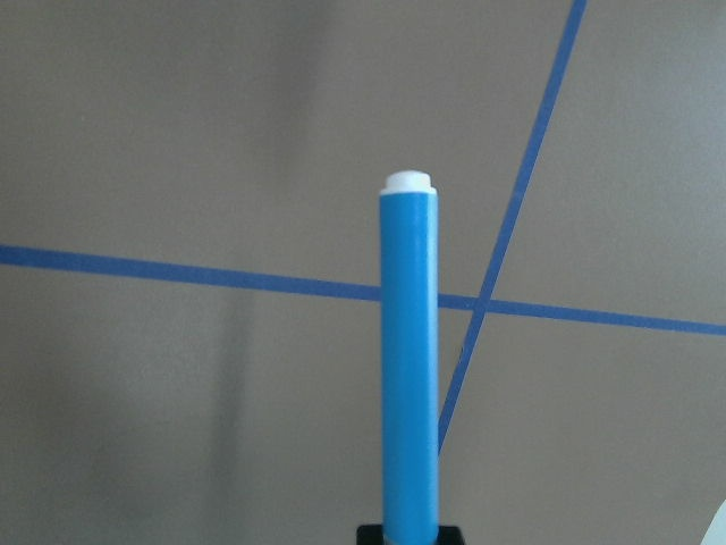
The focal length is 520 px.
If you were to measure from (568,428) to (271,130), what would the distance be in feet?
1.138

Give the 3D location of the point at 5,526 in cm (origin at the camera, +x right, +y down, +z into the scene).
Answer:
(-20.4, 14.6, 29.6)

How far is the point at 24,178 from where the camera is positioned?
242 millimetres

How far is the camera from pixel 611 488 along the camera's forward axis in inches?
19.44

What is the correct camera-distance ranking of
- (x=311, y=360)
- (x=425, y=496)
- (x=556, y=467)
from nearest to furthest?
(x=425, y=496) < (x=311, y=360) < (x=556, y=467)

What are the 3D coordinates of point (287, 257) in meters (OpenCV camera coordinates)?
(-0.043, -0.008, 0.301)

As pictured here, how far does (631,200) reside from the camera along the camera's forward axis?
1.249ft

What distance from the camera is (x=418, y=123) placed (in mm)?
302

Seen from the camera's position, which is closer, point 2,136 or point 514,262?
point 2,136

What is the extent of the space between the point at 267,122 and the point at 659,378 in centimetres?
40.6

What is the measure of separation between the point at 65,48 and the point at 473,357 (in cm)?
30.3

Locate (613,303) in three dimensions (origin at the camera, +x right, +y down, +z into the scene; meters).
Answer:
(0.196, 0.026, 0.410)

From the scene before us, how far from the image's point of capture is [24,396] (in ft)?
0.903

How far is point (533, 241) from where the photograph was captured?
36.1 cm

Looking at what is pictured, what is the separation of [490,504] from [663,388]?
18.9 centimetres

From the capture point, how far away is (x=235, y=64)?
257 millimetres

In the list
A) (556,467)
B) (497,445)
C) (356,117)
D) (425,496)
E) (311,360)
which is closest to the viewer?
(425,496)

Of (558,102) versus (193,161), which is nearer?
(193,161)

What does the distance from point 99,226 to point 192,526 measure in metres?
0.206

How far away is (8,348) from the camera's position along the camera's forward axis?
10.40 inches

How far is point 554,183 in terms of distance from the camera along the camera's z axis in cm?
35.0

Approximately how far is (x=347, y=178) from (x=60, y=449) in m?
0.221

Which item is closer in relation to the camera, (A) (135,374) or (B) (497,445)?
(A) (135,374)
